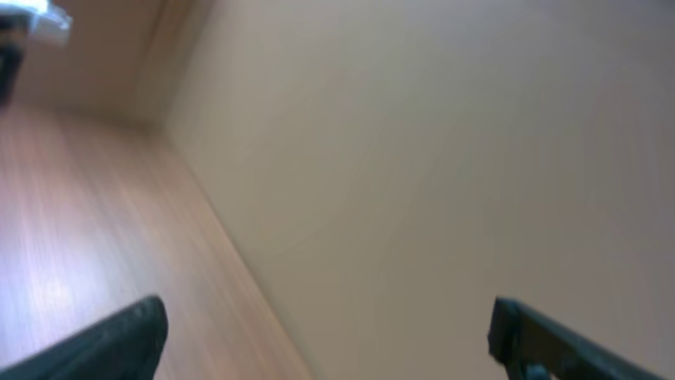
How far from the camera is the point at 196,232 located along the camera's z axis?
2.654ft

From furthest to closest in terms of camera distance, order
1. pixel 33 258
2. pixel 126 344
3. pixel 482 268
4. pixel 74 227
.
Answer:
pixel 74 227 > pixel 33 258 > pixel 482 268 > pixel 126 344

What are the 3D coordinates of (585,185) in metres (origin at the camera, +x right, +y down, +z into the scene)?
(0.311, -0.005, 0.419)

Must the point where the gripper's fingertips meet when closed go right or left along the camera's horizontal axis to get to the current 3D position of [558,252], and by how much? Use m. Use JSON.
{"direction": "right", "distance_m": 0.286}

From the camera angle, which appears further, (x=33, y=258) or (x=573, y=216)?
(x=33, y=258)

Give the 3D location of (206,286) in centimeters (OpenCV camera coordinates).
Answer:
(-26.5, 20.2, 70.6)

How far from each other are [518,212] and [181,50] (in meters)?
0.964

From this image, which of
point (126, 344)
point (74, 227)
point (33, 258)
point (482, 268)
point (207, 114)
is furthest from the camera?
point (207, 114)

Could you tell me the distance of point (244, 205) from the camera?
31.68 inches

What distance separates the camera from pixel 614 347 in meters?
0.394

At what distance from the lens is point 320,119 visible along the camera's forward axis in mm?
685

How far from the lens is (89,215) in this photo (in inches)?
26.09

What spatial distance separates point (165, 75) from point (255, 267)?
2.129 ft

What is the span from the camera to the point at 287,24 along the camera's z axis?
75.4cm

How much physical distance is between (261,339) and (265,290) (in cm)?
10.0

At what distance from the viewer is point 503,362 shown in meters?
0.091

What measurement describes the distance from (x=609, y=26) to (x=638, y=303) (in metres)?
0.327

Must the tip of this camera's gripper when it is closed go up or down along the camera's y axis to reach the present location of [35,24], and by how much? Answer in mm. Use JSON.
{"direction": "up", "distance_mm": 211}

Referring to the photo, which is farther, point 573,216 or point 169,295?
point 169,295

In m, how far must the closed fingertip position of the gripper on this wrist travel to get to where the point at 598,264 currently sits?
0.449

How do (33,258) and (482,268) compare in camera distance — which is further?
(33,258)

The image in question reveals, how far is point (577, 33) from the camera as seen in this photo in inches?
16.87

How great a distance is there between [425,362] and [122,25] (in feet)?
3.327

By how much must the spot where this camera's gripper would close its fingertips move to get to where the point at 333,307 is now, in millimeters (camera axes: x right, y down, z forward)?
(0, 185, 539)

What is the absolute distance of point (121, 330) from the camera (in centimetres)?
7.4

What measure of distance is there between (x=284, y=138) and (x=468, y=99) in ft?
1.269

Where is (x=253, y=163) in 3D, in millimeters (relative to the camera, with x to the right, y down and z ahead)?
(-187, -60, 795)
